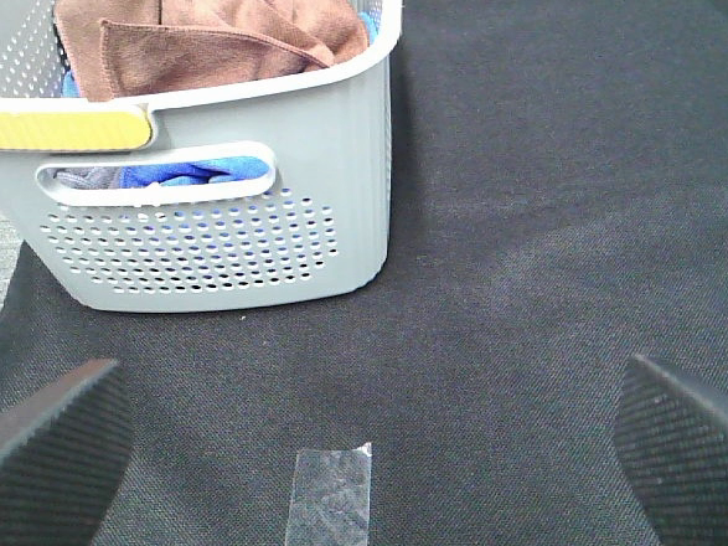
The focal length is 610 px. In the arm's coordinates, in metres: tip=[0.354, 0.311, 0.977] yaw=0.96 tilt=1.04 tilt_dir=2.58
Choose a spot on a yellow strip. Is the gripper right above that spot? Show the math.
Yellow strip: at (62, 128)
Spot straight below the gripper: below the image
Gap right in the image ≈ -0.147 m
Gap up in the image ≈ 0.164 m
Image right, in the arm's axes = (cos(yaw), sin(yaw)) = (cos(0.96), sin(0.96)) = (0.574, 0.819)
Image up, in the arm's axes = (-sin(yaw), cos(yaw)) = (-0.819, 0.574)
Move = gap right × image right + gap up × image up = -0.147 × (0.574, 0.819) + 0.164 × (-0.819, 0.574) = (-0.219, -0.026) m
Goal = tip + move = (0.354, 0.311) + (-0.219, -0.026) = (0.135, 0.285) m
Length of the move = √((-0.219)² + (-0.026)²) = 0.221 m
Lined up (within 0.02 m)? 0.221 ≥ 0.02, so no
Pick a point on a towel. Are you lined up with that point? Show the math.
Towel: at (216, 26)
Spot straight below the gripper: below the image
Gap right in the image ≈ -0.132 m
Gap up in the image ≈ 0.375 m
Image right, in the arm's axes = (cos(yaw), sin(yaw)) = (cos(0.96), sin(0.96)) = (0.574, 0.819)
Image up, in the arm's axes = (-sin(yaw), cos(yaw)) = (-0.819, 0.574)
Move = gap right × image right + gap up × image up = -0.132 × (0.574, 0.819) + 0.375 × (-0.819, 0.574) = (-0.383, 0.107) m
Goal = tip + move = (0.354, 0.311) + (-0.383, 0.107) = (-0.029, 0.418) m
Length of the move = √((-0.383)² + 0.107²) = 0.398 m
Lined up (within 0.02 m)? 0.398 ≥ 0.02, so no
